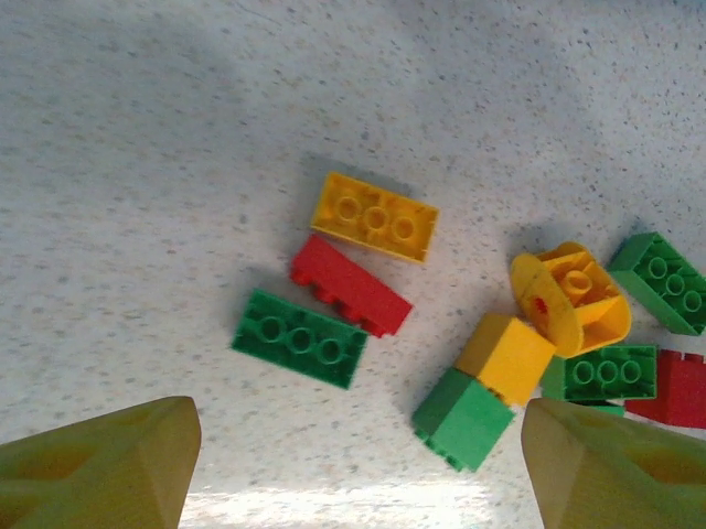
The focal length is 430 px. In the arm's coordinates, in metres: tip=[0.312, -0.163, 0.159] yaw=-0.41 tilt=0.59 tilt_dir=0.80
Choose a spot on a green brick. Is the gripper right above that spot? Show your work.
Green brick: at (299, 338)
Where the gripper would land: (301, 349)
Gap right in the image ≈ -0.001 m
Gap up in the image ≈ 0.005 m
Image right, in the arm's axes = (cos(yaw), sin(yaw)) = (cos(-0.41), sin(-0.41)) = (0.917, -0.399)
Image up, in the arm's axes = (-sin(yaw), cos(yaw)) = (0.399, 0.917)
Move = gap right · image right + gap up · image up = -0.001 · (0.917, -0.399) + 0.005 · (0.399, 0.917) = (0.001, 0.005) m
New position = tip + move = (0.312, -0.163) + (0.001, 0.005) = (0.313, -0.158) m
Distance to move = √(0.001² + 0.005²) = 0.005 m
Lined up (within 0.02 m)? 0.005 < 0.02, so yes
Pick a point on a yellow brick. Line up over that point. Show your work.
Yellow brick: at (375, 217)
Where the gripper would land: (301, 349)
Gap right in the image ≈ 0.040 m
Gap up in the image ≈ 0.070 m
Image right, in the arm's axes = (cos(yaw), sin(yaw)) = (cos(-0.41), sin(-0.41)) = (0.917, -0.399)
Image up, in the arm's axes = (-sin(yaw), cos(yaw)) = (0.399, 0.917)
Move = gap right · image right + gap up · image up = 0.040 · (0.917, -0.399) + 0.070 · (0.399, 0.917) = (0.065, 0.048) m
New position = tip + move = (0.312, -0.163) + (0.065, 0.048) = (0.377, -0.115) m
Distance to move = √(0.065² + 0.048²) = 0.081 m
Lined up before the move (within 0.02 m)? 0.081 ≥ 0.02, so no
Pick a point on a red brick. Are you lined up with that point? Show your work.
Red brick: at (350, 284)
Where the gripper would land: (301, 349)
Gap right in the image ≈ 0.023 m
Gap up in the image ≈ 0.033 m
Image right, in the arm's axes = (cos(yaw), sin(yaw)) = (cos(-0.41), sin(-0.41)) = (0.917, -0.399)
Image up, in the arm's axes = (-sin(yaw), cos(yaw)) = (0.399, 0.917)
Move = gap right · image right + gap up · image up = 0.023 · (0.917, -0.399) + 0.033 · (0.399, 0.917) = (0.034, 0.021) m
New position = tip + move = (0.312, -0.163) + (0.034, 0.021) = (0.346, -0.142) m
Distance to move = √(0.034² + 0.021²) = 0.040 m
Lined up (within 0.02 m)? 0.040 ≥ 0.02, so no
